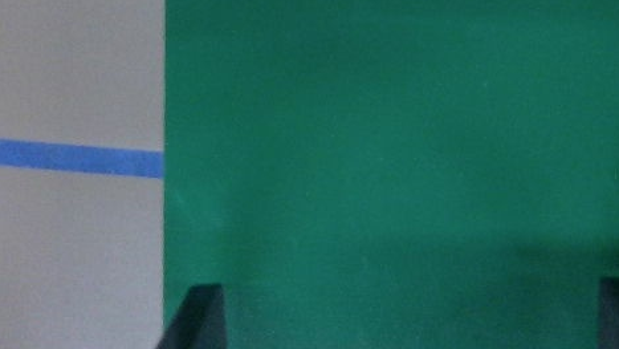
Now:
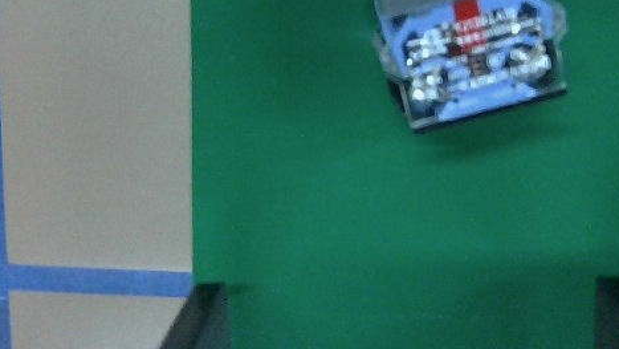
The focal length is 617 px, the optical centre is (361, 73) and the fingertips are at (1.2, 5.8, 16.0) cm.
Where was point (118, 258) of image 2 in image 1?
[100, 135]
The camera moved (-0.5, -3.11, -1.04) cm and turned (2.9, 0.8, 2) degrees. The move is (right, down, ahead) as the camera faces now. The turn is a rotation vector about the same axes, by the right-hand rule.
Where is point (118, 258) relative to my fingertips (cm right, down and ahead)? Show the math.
Match in image 1: (100, 135)
Lens distortion: small
Corrected for the turn = (100, 135) rotated by (-2.9, -0.8, -2) degrees = (91, 177)
Shift in y = 177 - 258 = -81 px
Pixels from centre = 177 - 73 = 104 px
Depth = (focal length * move down - pixels from centre * move ahead) / shift = (617 * (-3.11) - 104 * (-1.04)) / (-81) = (-1918.87 - (-108.16)) / (-81) = -1810.71 / (-81) = 22.4 cm
Right of the camera = (x - centre x) * depth / focal length = (118 - 361) * 22.4 / 617 = -8.8 cm
Down from the camera = (y - centre y) * depth / focal length = (258 - 73) * 22.4 / 617 = 6.7 cm
Offset = (right, down, depth) - fingertips = (-8.8, 6.7, 22.4) - (1.2, 5.8, 16.0) = (-10.0, 0.9, 6.4) cm
Between the fingers? no
